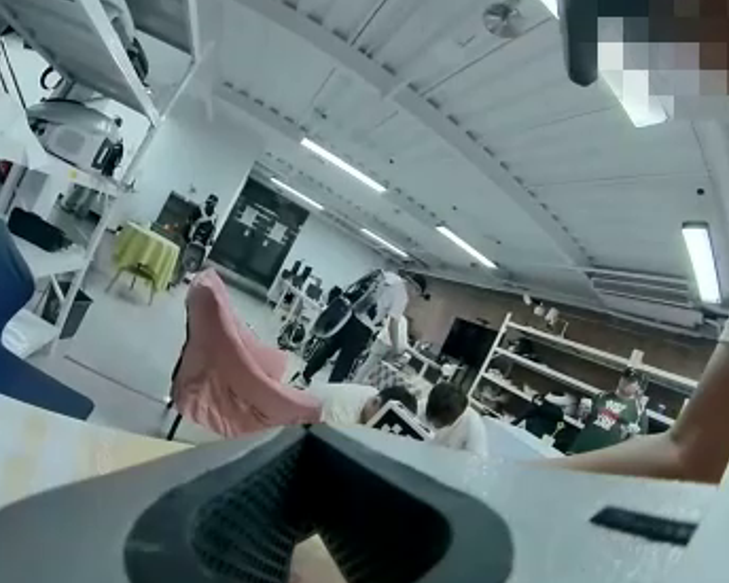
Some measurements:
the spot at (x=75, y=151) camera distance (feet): 2.8
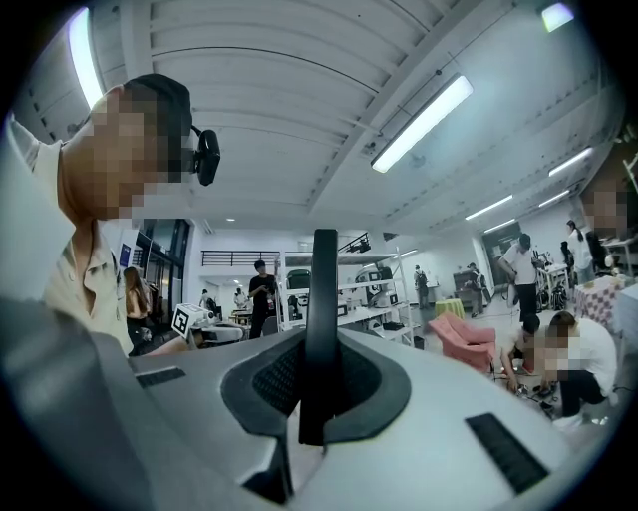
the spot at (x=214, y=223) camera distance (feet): 20.5
